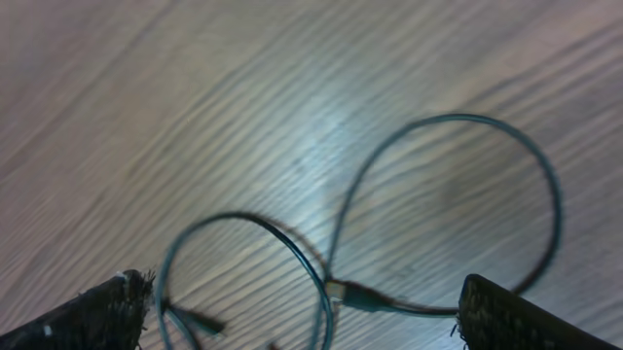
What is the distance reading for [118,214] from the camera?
28.7 centimetres

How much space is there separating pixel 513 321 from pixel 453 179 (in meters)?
0.159

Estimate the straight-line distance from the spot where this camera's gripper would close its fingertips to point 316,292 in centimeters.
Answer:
16.0

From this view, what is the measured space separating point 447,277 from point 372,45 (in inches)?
6.84

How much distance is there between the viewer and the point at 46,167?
306 mm

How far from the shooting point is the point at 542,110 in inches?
7.97

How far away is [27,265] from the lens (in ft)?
1.041

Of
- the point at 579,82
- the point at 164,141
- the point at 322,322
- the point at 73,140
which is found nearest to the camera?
the point at 579,82

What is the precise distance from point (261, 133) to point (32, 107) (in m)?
0.243

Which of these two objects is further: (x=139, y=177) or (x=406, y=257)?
(x=139, y=177)

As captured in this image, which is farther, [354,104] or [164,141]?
[164,141]

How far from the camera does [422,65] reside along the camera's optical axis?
0.719 ft

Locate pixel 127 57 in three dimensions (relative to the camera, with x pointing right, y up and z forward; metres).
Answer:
(-0.161, 0.103, 0.278)

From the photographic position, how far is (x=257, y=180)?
0.829ft

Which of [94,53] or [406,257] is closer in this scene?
[406,257]

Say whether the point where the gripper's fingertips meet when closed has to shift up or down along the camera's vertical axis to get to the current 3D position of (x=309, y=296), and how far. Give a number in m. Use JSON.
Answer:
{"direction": "down", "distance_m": 0.061}

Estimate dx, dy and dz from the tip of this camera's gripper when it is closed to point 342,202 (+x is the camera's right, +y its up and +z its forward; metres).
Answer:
(0.025, 0.013, 0.142)

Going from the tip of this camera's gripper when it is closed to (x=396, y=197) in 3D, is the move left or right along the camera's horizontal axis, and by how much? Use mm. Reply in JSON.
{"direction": "right", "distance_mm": 63}

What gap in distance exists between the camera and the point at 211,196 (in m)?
0.263

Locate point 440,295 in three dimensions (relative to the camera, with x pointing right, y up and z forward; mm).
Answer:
(93, -86, 222)

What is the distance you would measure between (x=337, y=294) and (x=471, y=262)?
0.098 metres

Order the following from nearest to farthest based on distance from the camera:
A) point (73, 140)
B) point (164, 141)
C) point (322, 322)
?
1. point (322, 322)
2. point (164, 141)
3. point (73, 140)

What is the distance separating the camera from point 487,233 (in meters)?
0.213

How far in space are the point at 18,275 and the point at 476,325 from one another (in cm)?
42.0

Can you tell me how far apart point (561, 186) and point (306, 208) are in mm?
171

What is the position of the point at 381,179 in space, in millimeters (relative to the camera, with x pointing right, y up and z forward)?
(52, -4, 229)

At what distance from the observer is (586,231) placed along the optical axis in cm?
19.9
